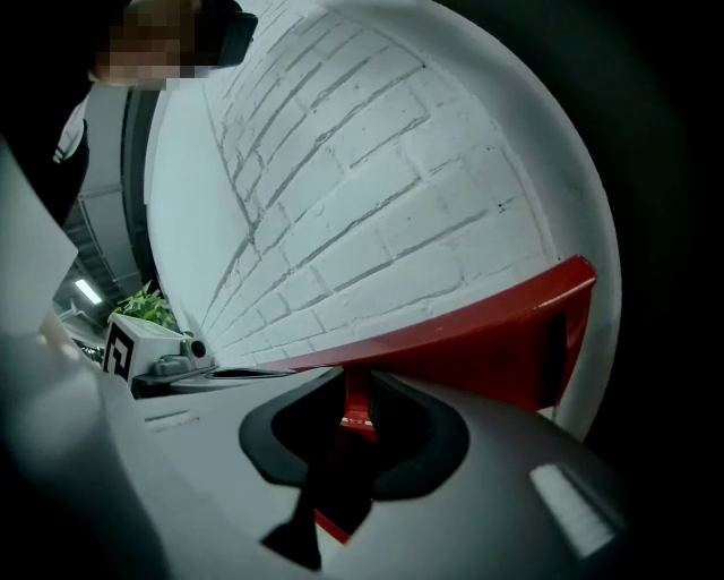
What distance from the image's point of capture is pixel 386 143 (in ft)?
0.540

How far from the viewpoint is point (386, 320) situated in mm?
247

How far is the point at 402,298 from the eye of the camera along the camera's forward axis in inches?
8.85

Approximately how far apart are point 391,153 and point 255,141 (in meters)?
0.273

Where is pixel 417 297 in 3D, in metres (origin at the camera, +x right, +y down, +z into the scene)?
(0.071, 0.014, 0.215)

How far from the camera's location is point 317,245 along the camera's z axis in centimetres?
25.3

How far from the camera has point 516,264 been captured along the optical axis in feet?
0.494

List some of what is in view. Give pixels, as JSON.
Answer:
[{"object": "lid", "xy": [487, 334]}]

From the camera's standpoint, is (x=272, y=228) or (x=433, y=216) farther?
(x=272, y=228)

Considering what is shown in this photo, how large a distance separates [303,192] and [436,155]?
18.6 cm

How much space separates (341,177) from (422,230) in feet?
0.413

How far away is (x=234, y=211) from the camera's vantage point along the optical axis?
310 millimetres

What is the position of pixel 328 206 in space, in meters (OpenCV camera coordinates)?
(-0.048, -0.111, 0.223)

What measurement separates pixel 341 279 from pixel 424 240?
0.131 meters

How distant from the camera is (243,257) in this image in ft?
1.145

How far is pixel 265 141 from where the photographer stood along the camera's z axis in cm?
22.4

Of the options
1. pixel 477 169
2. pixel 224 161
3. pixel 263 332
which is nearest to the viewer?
pixel 477 169

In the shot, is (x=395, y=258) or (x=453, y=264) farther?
(x=395, y=258)
